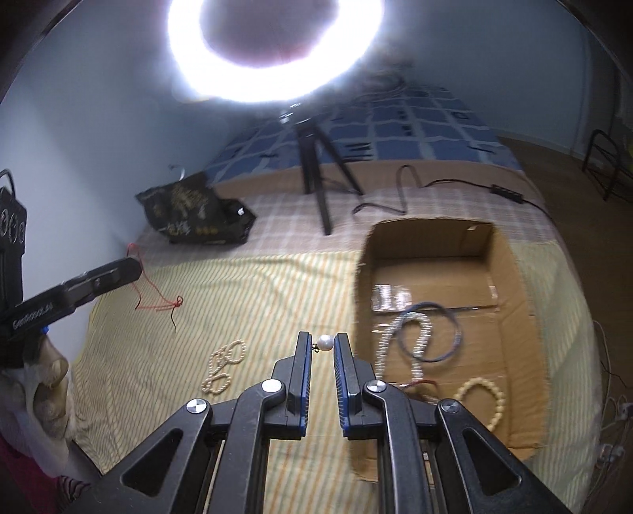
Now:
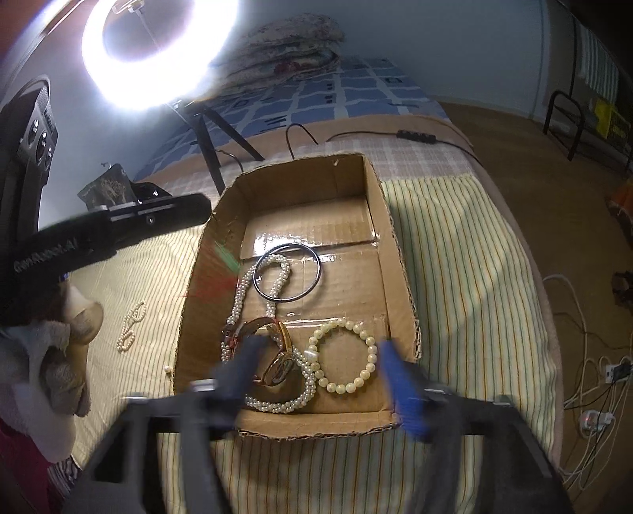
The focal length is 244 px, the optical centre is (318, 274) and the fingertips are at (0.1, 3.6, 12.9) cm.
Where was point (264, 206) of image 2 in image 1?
[388, 256]
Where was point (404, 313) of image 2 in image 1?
[533, 376]
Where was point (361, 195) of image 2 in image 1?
[479, 257]
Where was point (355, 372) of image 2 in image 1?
[486, 420]
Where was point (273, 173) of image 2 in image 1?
[410, 227]
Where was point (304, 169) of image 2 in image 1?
[440, 228]
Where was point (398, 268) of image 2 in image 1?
[534, 343]
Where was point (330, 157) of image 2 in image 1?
[467, 222]
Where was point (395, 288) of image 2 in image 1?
[524, 355]
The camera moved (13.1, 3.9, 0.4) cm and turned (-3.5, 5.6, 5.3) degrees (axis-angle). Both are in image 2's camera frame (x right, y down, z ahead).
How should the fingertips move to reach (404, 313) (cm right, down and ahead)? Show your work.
Same point in image 1: (533, 376)
Lens distortion: too large to triangulate
Depth by eye ≈ 16.0 cm
Right of the camera ≈ 6.0 cm
Down from the camera ≈ 2.7 cm
Offset = (right, down, depth) - fingertips = (6.0, 2.7, 16.0) - (0.1, 3.6, 12.9) = (5.9, -0.9, 3.1) cm
Between the fingers? no
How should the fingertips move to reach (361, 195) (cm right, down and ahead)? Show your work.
Same point in image 1: (479, 257)
Lens distortion: too large to triangulate
Depth by eye ≈ 28.6 cm
Right of the camera ≈ 5.3 cm
Down from the camera ≈ -9.8 cm
Offset = (right, down, depth) - fingertips = (5.3, -9.8, 28.6) - (0.1, 3.6, 12.9) = (5.2, -13.4, 15.7) cm
Between the fingers? no
